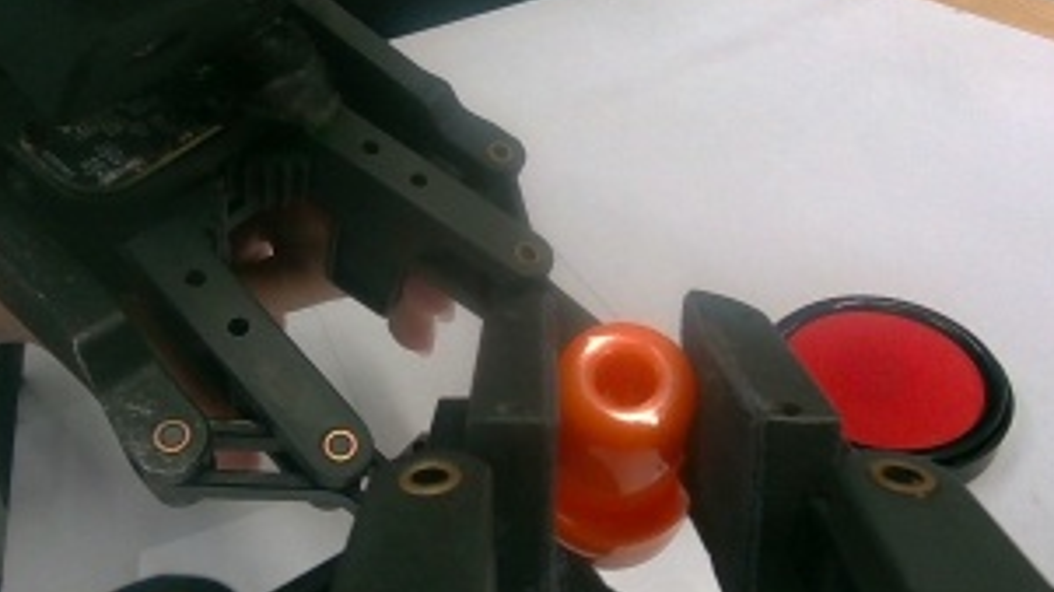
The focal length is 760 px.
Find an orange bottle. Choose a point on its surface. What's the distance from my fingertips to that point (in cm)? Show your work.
Where the fingertips would meet: at (611, 358), depth ≈ 11.2 cm
Orange bottle: at (628, 383), depth ≈ 9.4 cm
Ahead = object depth - fingertip depth = 9.4 - 11.2 = -1.8 cm
Right of the fingertips ≈ 0.1 cm
Down from the fingertips ≈ 0.2 cm
Distance = √(ahead² + right² + down²) = √((-1.8)² + 0.1² + 0.2²) = 1.8 cm
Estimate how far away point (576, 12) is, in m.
0.485
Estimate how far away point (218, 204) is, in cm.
12.5
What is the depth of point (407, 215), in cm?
13.5
